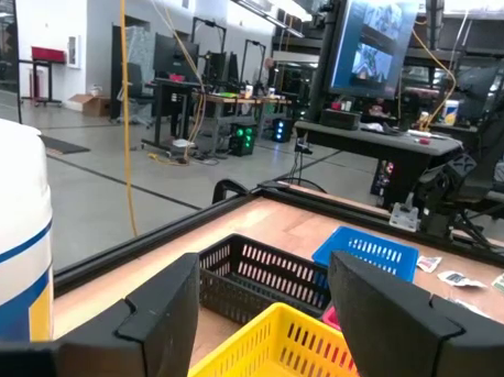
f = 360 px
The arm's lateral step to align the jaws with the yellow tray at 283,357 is 39 mm right.
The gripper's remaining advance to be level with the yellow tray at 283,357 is 158 mm.
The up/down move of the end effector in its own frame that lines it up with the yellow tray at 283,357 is 187 mm down.
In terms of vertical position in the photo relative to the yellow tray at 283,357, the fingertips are further up.
